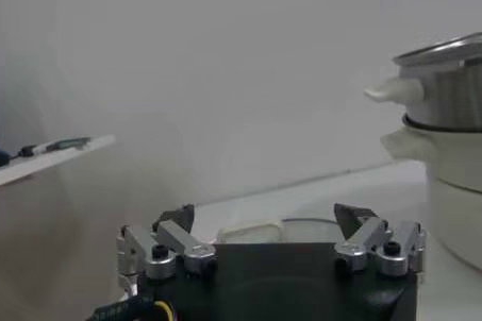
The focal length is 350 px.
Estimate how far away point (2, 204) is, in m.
0.87
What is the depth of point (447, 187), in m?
0.34
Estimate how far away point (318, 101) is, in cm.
72.9
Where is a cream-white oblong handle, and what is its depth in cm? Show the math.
Position in the image: (400, 90)
Edges: (364, 90), (424, 90)
Apparent span = 424 - 364 = 60 px
Real span ≈ 5.9 cm
Depth = focal length × real span / apparent span = 350 × 5.9 / 60 = 34.4 cm
